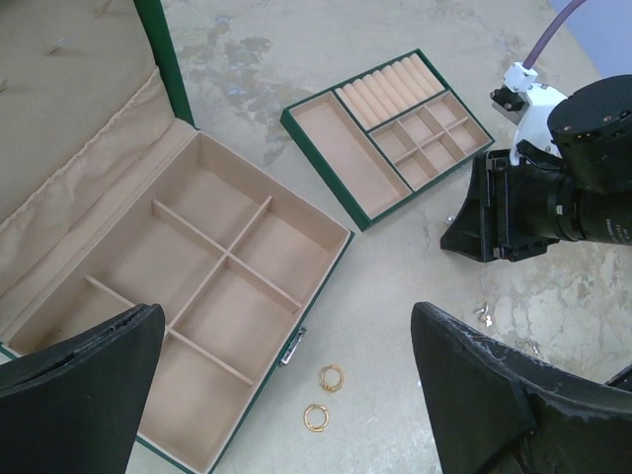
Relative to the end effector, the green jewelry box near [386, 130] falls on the right.
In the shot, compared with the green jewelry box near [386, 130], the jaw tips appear lower.
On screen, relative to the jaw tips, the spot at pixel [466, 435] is lower.
